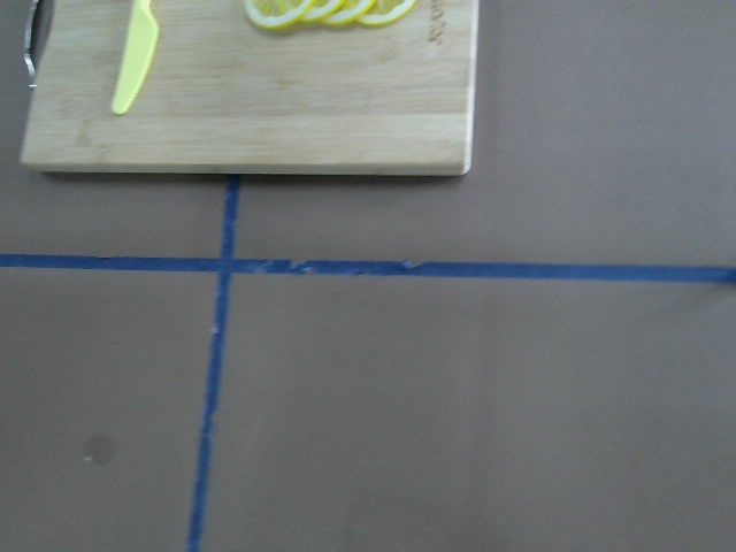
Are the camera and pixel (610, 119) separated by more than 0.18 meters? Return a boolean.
true
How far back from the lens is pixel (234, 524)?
about 0.349 meters
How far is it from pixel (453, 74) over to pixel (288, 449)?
about 0.272 meters
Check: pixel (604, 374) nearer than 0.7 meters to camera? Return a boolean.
true
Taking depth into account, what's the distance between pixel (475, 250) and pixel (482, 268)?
about 0.013 meters
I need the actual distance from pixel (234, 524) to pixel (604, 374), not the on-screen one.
about 0.257 meters
